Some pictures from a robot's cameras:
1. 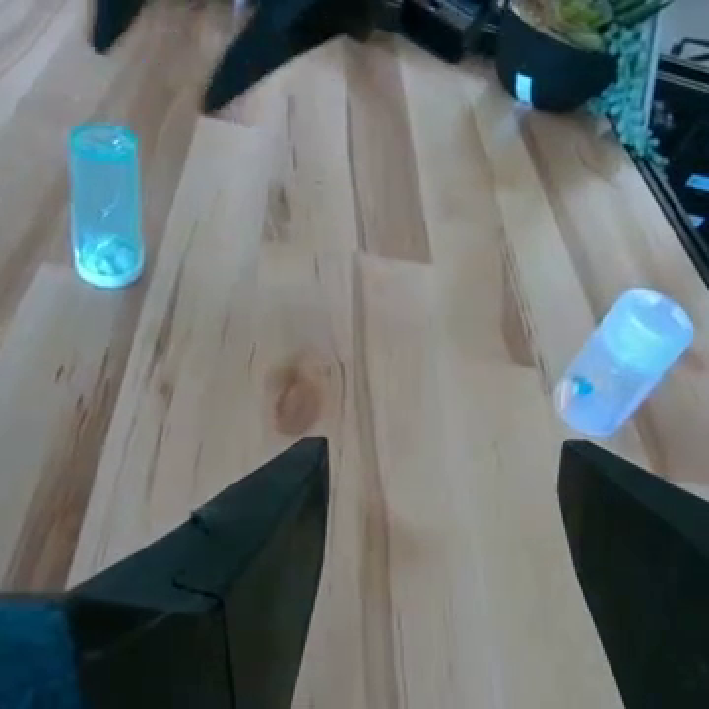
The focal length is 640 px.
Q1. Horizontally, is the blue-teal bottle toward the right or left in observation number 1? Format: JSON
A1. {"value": "left"}

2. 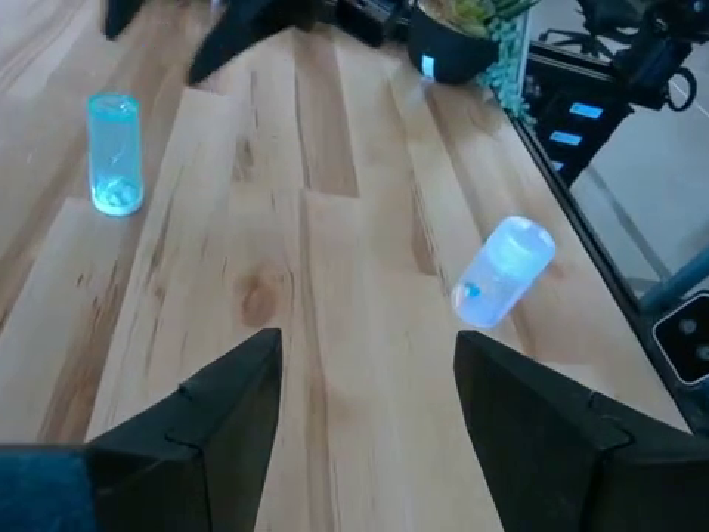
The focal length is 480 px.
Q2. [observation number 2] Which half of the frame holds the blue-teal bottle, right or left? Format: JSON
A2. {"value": "left"}

